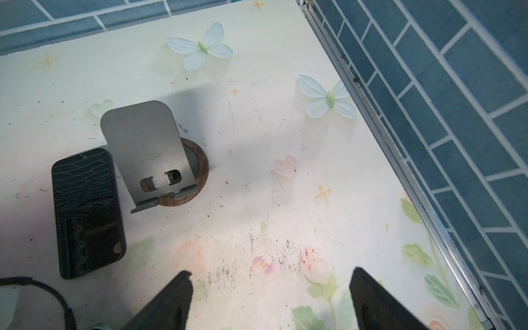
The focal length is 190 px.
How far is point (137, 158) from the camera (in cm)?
20.0
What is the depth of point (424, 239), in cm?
26.3
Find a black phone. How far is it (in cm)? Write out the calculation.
Position in the image: (88, 222)
Edge pixels: (77, 154), (94, 270)
Apparent size = √((94 − 77)² + (270 − 154)²) = 117 px
Real size ≈ 14.9 cm
Depth = focal length × real size / apparent size = 190 × 14.9 / 117 = 24.2 cm
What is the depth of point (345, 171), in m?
0.28
